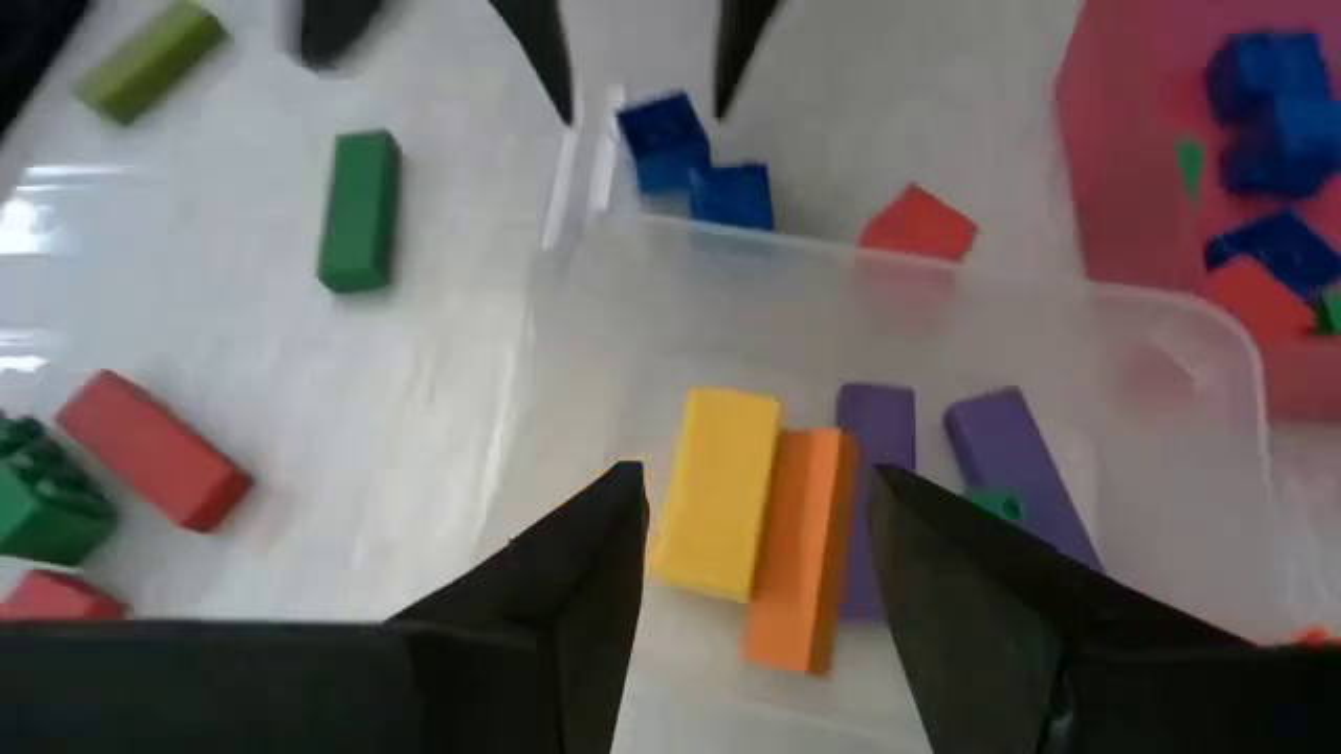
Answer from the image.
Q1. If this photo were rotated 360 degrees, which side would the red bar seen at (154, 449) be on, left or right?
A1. left

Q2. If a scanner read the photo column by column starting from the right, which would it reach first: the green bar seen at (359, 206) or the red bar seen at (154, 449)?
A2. the green bar

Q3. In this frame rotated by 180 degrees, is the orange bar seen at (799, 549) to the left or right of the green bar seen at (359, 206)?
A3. left

